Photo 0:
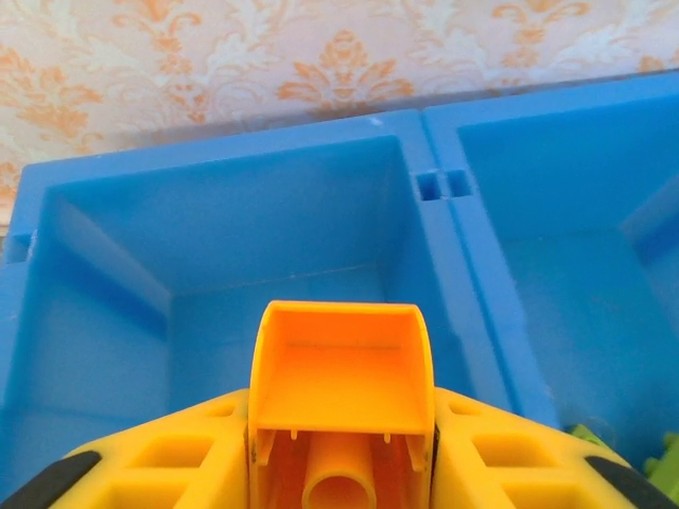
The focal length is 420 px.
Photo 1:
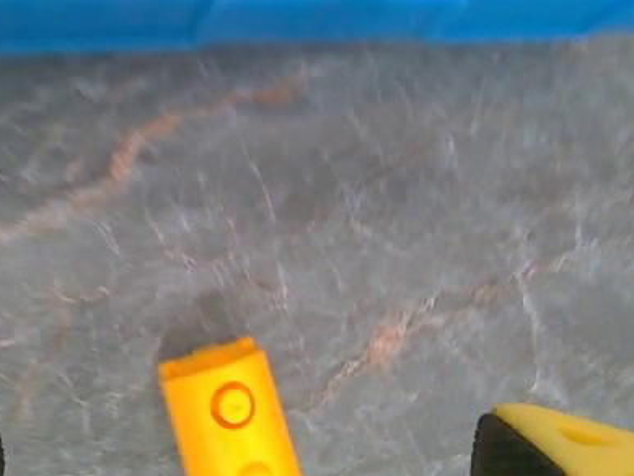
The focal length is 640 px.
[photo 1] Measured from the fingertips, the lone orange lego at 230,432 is 95 millimeters away.
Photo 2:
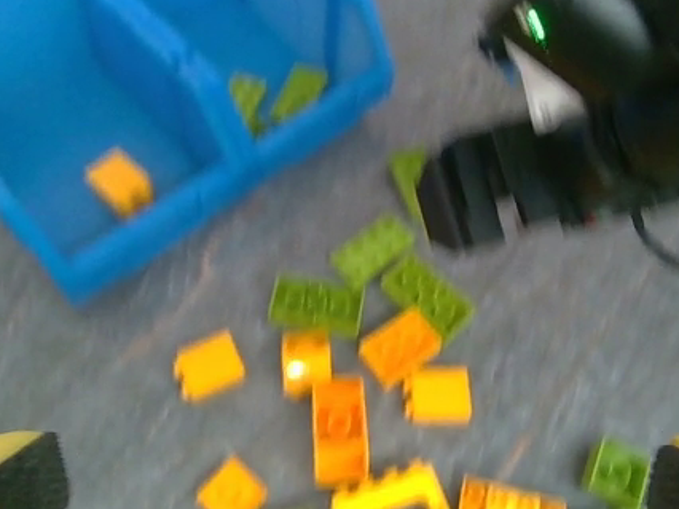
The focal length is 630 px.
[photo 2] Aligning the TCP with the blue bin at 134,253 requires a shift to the left.
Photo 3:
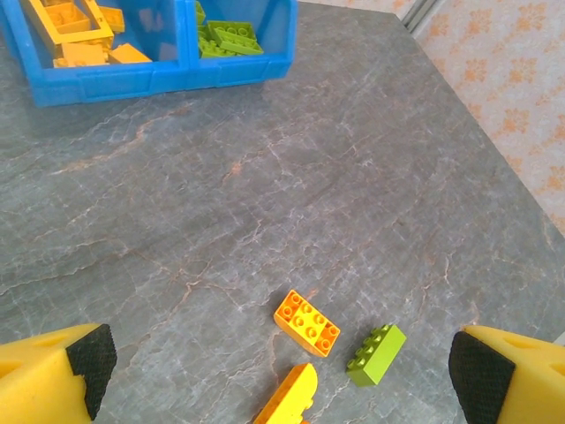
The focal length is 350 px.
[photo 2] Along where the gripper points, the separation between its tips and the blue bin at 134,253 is 317 millimeters.
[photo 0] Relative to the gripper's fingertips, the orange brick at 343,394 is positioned 1 millimeter to the right, 15 millimeters up and 10 millimeters back.
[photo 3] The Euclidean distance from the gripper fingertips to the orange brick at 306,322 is 251 millimeters.
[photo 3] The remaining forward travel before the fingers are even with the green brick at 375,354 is 172 millimeters.
